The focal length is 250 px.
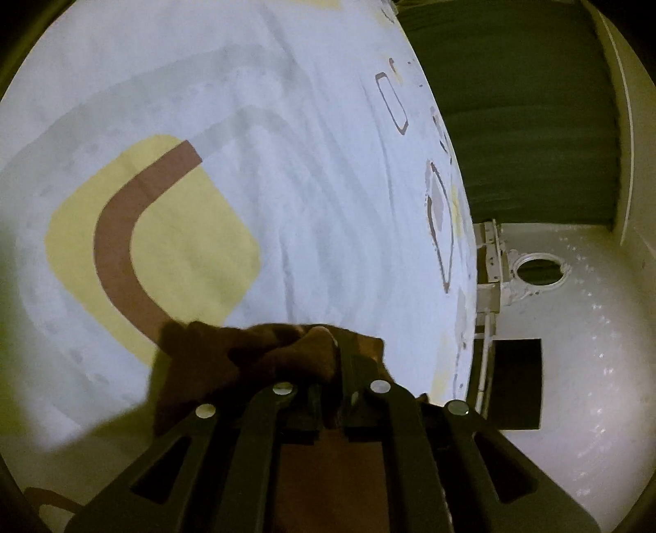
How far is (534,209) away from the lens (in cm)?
224.2

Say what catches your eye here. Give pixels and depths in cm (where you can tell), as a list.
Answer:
- small brown garment (263, 353)
- dark green curtain (513, 115): 158.1 cm
- bed sheet (287, 164): 13.6 cm

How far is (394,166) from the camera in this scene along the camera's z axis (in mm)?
285

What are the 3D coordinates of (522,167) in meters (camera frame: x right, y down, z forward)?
(2.067, -1.159, 1.939)

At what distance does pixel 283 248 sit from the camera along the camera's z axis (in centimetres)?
13.2

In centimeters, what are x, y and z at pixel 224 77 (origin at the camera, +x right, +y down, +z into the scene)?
(-5.8, -10.8, 9.6)

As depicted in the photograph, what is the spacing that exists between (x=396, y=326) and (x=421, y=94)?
742mm

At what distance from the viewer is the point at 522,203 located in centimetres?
226.1

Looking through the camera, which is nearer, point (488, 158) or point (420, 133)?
point (420, 133)

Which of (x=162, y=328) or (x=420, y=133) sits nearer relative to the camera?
(x=162, y=328)

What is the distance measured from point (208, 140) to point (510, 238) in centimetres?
350.9

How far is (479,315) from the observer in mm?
1972

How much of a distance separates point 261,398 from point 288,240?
8.7cm

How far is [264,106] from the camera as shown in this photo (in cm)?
12.0

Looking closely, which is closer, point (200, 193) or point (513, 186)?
point (200, 193)

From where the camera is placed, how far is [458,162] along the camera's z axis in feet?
7.440

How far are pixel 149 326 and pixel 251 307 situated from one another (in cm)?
5.0

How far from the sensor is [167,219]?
0.265 ft
